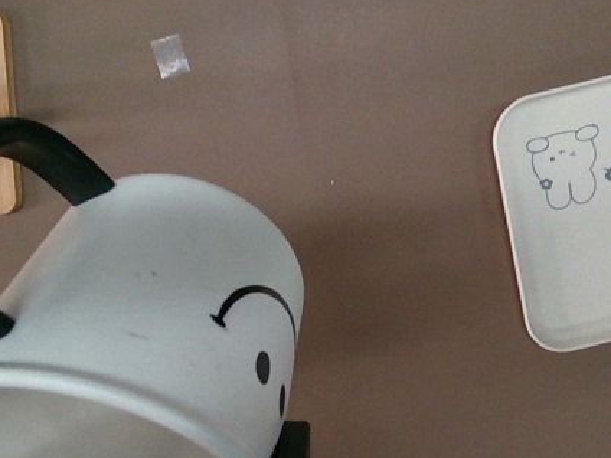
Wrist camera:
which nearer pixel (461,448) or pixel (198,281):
Pixel (198,281)
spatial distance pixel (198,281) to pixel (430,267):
35.2 centimetres
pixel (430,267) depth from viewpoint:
47.0 centimetres
